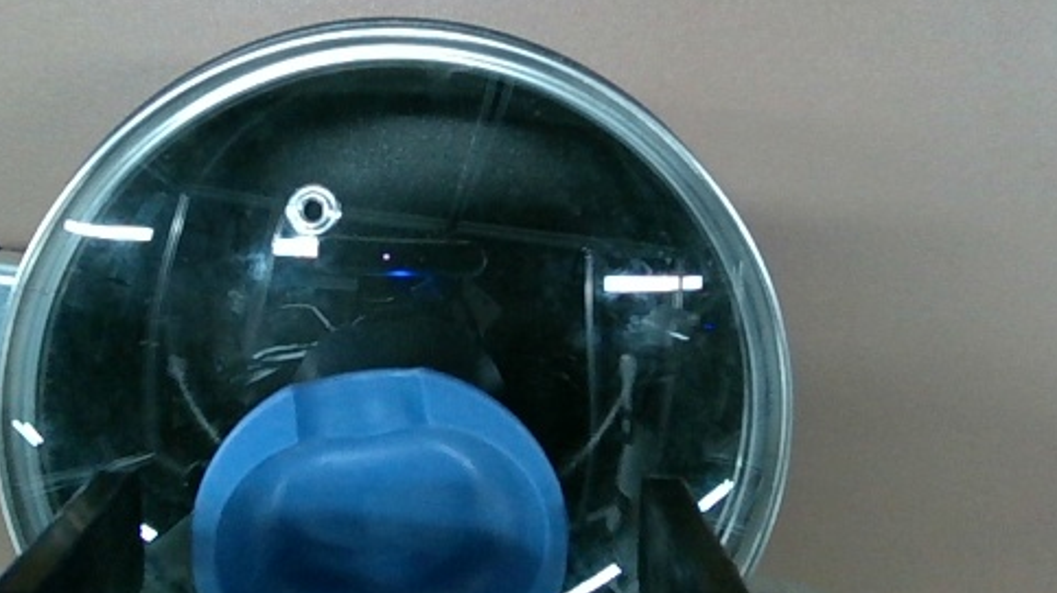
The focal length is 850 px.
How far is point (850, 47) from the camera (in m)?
0.27
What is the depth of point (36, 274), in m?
0.18
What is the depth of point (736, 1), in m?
0.26
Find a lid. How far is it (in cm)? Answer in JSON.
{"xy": [344, 200], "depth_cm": 18.0}
